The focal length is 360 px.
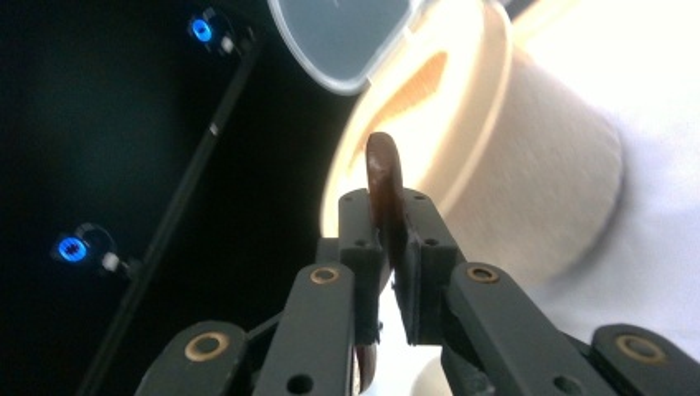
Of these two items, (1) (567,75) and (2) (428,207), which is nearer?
(2) (428,207)

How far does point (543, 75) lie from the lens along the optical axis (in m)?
0.209

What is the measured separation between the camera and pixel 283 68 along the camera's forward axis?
1.450 metres

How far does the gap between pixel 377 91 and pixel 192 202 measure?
1041 millimetres

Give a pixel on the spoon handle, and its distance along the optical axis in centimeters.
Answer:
[383, 185], 9.0 centimeters

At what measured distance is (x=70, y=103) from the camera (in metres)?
1.097

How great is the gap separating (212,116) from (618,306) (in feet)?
4.286

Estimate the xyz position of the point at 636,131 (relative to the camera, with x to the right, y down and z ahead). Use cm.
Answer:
(19.4, -4.5, 24.1)

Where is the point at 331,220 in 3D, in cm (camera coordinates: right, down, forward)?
(-1.5, 1.8, 28.8)

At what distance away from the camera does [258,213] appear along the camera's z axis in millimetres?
1280

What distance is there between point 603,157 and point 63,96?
1.385m

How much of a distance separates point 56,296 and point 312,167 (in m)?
0.882

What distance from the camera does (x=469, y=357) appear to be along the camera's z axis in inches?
2.63

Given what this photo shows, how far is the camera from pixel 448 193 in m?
0.177

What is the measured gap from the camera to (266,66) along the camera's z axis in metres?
1.418

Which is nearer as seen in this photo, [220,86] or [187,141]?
[187,141]

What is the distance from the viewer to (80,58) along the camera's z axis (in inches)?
44.74

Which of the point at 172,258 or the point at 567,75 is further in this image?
the point at 172,258
